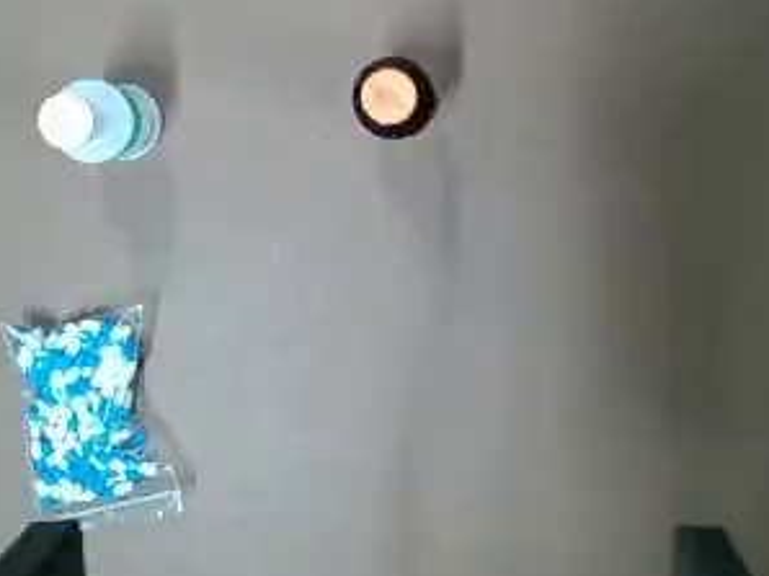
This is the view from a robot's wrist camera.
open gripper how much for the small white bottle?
4.7cm.
